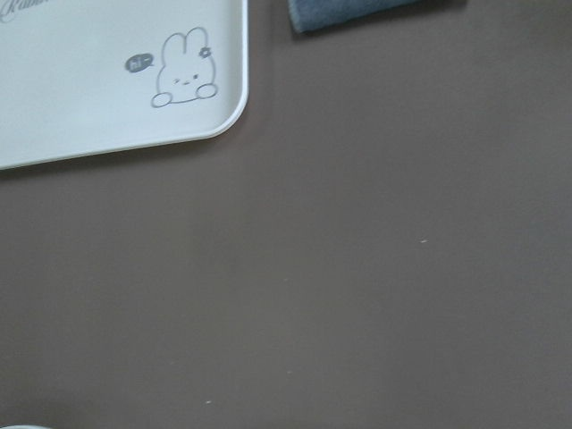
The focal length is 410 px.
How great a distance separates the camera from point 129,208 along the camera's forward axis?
33.7 centimetres

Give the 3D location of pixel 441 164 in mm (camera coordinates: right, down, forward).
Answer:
(100, -32, 266)

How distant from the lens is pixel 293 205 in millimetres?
294

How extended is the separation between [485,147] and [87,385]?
0.341 m

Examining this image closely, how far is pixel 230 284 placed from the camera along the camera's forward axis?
0.988ft

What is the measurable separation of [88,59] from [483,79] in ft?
1.078

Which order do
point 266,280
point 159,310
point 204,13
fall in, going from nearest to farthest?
point 266,280 → point 159,310 → point 204,13

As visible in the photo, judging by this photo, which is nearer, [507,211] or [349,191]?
[507,211]

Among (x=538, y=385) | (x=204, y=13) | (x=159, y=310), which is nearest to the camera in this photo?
(x=538, y=385)

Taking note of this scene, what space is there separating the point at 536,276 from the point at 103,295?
1.017ft

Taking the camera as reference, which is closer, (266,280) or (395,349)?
(395,349)

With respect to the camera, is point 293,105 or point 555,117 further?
point 293,105

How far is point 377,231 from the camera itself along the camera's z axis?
0.274m

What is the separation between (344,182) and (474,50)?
0.392 feet

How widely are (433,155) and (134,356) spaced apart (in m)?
0.262

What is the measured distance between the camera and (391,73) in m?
0.284

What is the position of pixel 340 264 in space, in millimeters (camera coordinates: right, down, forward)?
(36, 35, 279)

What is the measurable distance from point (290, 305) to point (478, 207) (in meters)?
0.138

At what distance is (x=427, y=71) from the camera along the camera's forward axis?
0.277 metres

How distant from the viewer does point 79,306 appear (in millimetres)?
339

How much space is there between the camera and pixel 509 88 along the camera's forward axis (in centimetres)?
25.9

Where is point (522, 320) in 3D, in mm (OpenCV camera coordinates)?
(137, 63, 241)

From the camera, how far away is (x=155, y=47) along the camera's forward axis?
349 mm
